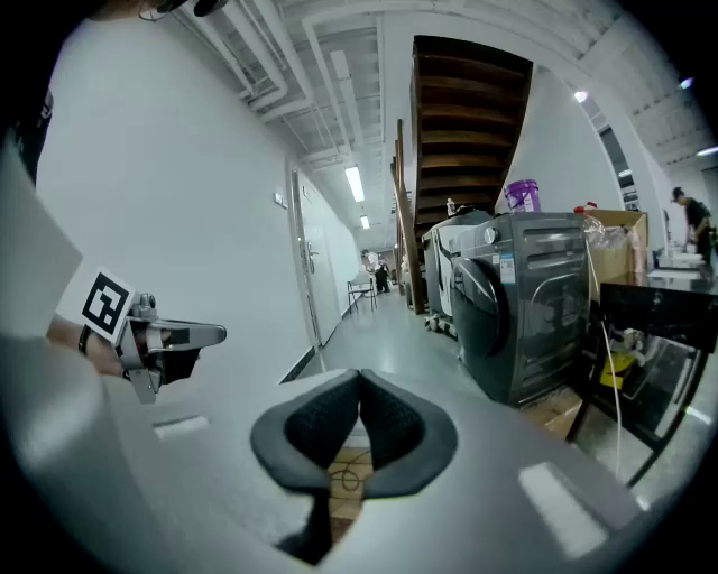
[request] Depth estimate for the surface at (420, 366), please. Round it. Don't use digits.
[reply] one hundred fourteen centimetres
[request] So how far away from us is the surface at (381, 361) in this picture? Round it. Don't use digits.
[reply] one hundred thirty-two centimetres
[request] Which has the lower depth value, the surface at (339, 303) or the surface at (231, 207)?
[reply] the surface at (231, 207)
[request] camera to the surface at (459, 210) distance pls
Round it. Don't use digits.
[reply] one hundred twenty centimetres
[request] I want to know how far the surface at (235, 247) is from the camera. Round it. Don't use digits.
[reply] eighty-two centimetres
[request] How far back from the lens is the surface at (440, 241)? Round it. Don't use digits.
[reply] one hundred thirty-four centimetres
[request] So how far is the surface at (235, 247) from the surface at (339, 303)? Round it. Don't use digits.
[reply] one hundred ninety-seven centimetres
